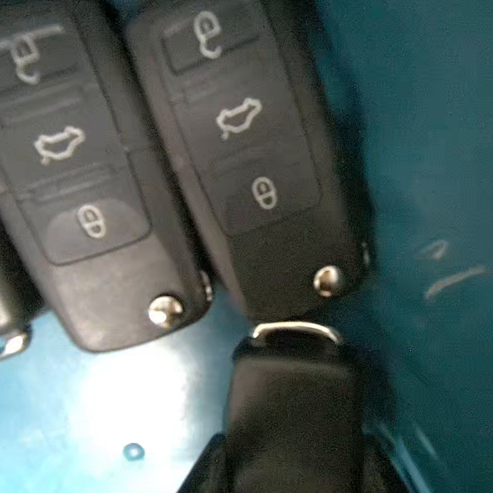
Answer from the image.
| the black car key at pixel (292, 424) relative offset (hand frame) | 0.2 centimeters left, 1.9 centimeters up, 0.7 centimeters back. |
